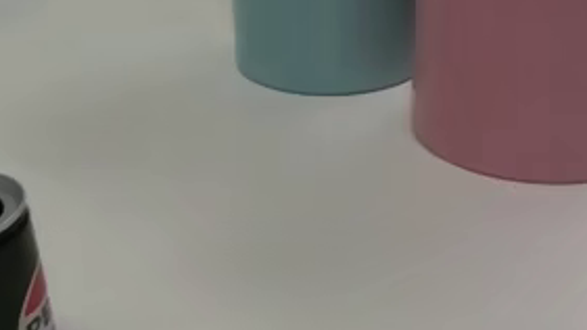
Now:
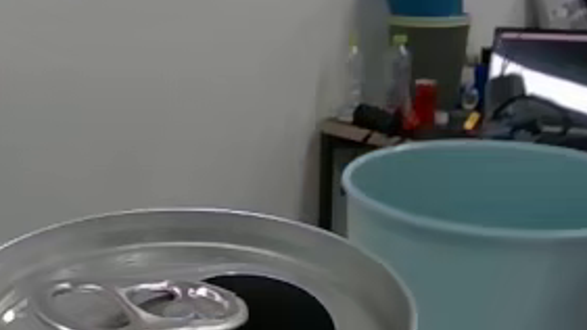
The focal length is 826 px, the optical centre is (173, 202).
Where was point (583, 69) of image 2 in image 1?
out of view
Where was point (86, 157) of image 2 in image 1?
out of view
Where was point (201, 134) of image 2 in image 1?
out of view
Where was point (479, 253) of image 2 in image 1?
out of view
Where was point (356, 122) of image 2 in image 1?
out of view
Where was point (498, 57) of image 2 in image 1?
out of view
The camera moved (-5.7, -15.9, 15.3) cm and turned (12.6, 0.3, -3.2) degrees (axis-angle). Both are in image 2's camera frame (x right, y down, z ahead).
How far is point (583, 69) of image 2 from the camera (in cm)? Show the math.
Match in image 1: out of view, so can't triangulate
Estimated depth ≈ 179.9 cm
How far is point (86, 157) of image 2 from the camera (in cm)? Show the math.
Match in image 1: out of view, so can't triangulate
Estimated depth ≈ 162.2 cm
